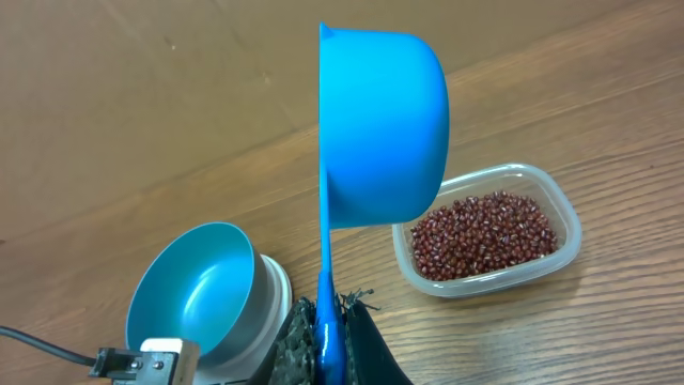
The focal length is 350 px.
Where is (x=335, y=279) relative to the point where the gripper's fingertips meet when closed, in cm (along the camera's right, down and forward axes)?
(-0.5, 7.6, 33.8)

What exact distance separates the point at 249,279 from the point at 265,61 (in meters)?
0.340

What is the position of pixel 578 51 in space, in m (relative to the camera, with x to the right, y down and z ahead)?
(0.352, -0.204, 0.503)

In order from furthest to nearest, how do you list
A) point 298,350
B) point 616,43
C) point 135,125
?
point 135,125, point 616,43, point 298,350

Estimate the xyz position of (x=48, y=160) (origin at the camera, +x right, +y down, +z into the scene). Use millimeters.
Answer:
(-564, -58, 666)

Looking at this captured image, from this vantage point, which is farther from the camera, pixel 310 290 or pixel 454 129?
pixel 454 129

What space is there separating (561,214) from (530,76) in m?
0.290

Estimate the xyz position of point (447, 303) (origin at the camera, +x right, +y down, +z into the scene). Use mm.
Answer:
(114, 118, 364)

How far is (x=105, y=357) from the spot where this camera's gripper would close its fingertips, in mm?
248

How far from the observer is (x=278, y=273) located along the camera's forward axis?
1.444 feet

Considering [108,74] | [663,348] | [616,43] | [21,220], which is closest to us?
[663,348]

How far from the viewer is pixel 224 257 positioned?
0.448m

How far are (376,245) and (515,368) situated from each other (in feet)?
0.636

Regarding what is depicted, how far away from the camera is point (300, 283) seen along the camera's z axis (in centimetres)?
44.7

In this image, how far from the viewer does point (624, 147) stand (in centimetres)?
39.1

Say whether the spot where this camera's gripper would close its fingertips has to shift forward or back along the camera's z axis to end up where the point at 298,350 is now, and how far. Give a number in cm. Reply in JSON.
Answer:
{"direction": "back", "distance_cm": 2.8}

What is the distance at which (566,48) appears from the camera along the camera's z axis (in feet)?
1.691

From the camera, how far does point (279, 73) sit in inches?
22.42

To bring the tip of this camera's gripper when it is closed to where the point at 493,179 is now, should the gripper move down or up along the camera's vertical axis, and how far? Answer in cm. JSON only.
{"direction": "up", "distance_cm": 4.7}

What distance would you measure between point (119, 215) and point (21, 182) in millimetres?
204

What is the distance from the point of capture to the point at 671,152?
14.48 inches

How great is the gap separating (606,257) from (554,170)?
0.116m

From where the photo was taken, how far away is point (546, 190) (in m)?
0.326

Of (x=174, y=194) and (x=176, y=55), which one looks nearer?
(x=176, y=55)

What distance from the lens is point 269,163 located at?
62.6 centimetres

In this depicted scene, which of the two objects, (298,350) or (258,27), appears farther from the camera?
(258,27)

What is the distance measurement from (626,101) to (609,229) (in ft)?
0.621
